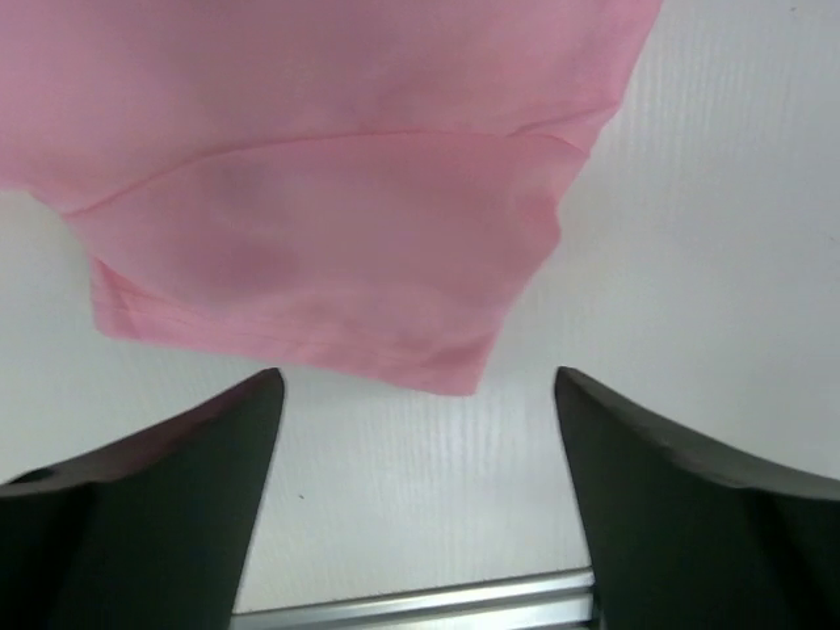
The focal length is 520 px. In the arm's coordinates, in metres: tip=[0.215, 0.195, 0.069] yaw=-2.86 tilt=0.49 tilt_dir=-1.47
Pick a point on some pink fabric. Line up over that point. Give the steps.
Pink fabric: at (316, 183)
Going straight down, the gripper lands at: (405, 300)
Offset right in the picture ~ -0.031 m
Offset up in the picture ~ 0.047 m
Picture right, in the arm's axes = (cos(yaw), sin(yaw)) = (cos(-2.86), sin(-2.86)) = (-0.961, -0.278)
Picture up, in the arm's axes = (-sin(yaw), cos(yaw)) = (0.278, -0.961)
Move = offset right * picture right + offset up * picture up = -0.031 * (-0.961, -0.278) + 0.047 * (0.278, -0.961) = (0.043, -0.037) m
New position = tip + move = (0.215, 0.195) + (0.043, -0.037) = (0.258, 0.158) m
Distance to move = sqrt(0.043**2 + (-0.037)**2) = 0.057 m
Already lined up (within 0.02 m)? 0.057 >= 0.02, so no
